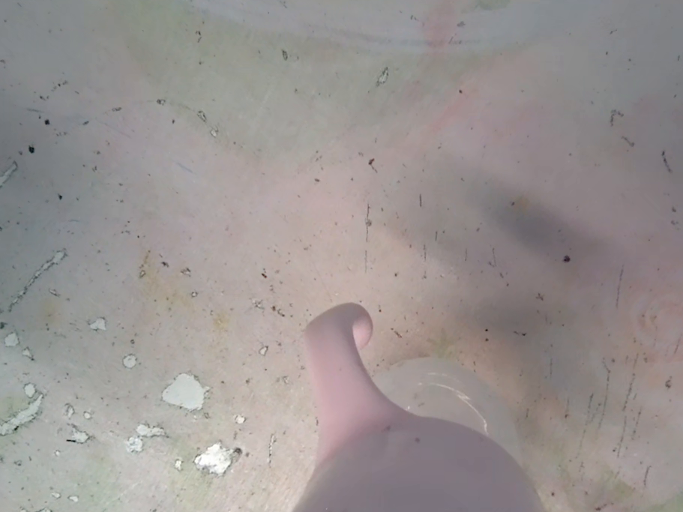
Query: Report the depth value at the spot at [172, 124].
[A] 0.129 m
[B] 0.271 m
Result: [B]
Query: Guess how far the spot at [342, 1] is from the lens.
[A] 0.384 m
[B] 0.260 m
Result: [B]
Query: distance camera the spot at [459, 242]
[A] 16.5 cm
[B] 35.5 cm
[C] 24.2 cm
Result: [C]
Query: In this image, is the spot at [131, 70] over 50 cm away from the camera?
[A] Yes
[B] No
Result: [B]
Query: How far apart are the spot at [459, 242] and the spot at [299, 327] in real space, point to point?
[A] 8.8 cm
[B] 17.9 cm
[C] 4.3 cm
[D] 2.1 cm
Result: [A]
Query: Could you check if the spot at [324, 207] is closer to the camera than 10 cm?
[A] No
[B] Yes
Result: [A]
